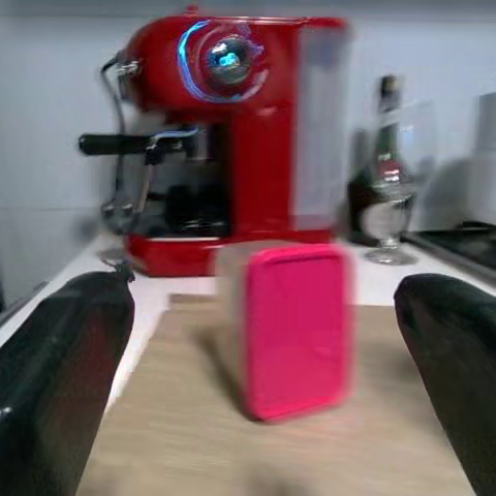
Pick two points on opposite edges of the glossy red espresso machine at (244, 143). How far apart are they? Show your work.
Actual size ≈ 30.7 cm
Edge pixels: (81, 138), (339, 147)
Size in pixels = √((339 − 81)² + (147 − 138)²) = 258 px
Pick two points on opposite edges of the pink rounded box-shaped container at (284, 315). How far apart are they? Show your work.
Actual size ≈ 9.3 cm
Edge pixels: (283, 241), (286, 417)
Size in pixels = √((286 − 283)² + (417 − 241)²) = 176 px
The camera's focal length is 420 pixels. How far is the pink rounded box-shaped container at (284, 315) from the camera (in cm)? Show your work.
Distance = focal length × actual size / size in pixels = 420 × 9.3 / 176 = 22.2 cm
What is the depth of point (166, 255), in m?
0.467
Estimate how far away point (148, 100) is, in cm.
44.5
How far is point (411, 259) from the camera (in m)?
0.533
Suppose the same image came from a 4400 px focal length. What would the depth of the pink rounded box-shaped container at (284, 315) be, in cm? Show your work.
Distance = focal length × actual size / size in pixels = 4400 × 9.3 / 176 = 232.5 cm
